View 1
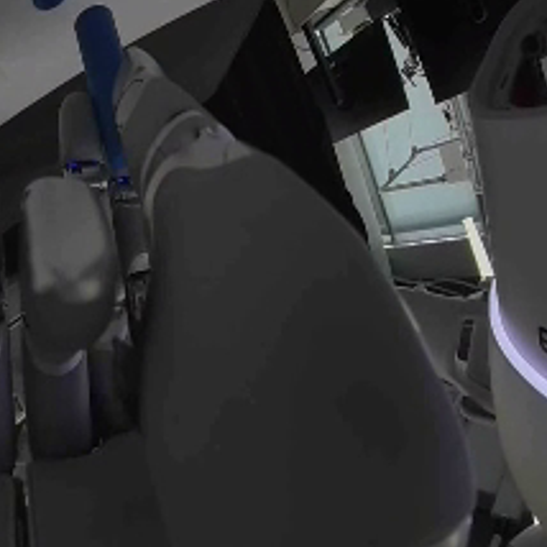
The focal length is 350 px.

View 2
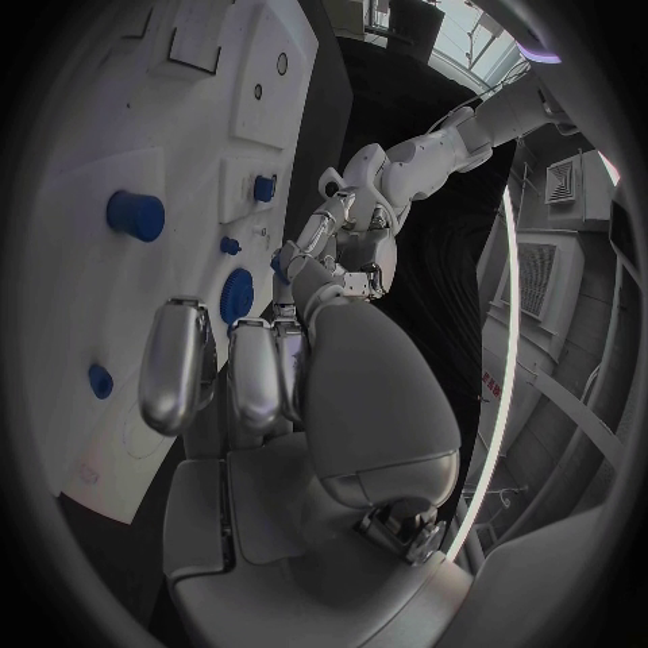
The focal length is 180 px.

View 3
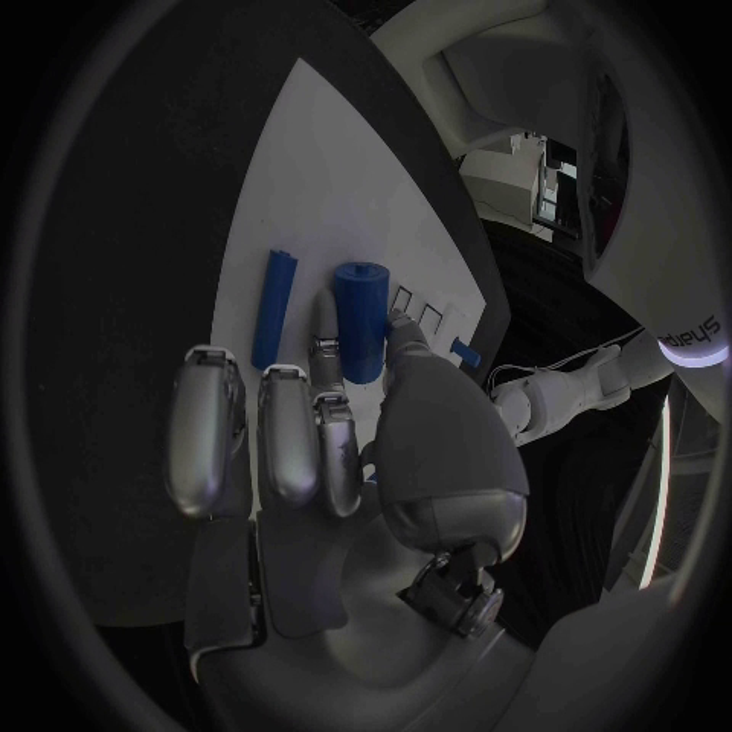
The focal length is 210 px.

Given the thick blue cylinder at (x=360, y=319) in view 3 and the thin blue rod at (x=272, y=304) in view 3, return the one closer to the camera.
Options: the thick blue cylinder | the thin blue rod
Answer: the thin blue rod
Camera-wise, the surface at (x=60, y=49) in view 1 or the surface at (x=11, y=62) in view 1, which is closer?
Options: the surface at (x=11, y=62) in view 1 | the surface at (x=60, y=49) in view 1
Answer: the surface at (x=11, y=62) in view 1
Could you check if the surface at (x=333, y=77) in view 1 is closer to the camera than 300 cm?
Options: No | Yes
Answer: Yes
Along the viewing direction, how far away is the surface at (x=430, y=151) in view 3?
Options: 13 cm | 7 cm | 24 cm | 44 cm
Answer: 13 cm
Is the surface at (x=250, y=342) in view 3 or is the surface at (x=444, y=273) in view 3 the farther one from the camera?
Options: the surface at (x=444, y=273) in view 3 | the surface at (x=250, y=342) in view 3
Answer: the surface at (x=444, y=273) in view 3
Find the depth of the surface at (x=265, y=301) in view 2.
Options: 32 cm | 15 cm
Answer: 32 cm
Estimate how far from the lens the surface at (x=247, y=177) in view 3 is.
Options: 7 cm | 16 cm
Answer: 7 cm
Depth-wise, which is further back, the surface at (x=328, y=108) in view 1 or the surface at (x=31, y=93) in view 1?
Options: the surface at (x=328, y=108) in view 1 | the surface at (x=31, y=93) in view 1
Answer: the surface at (x=328, y=108) in view 1
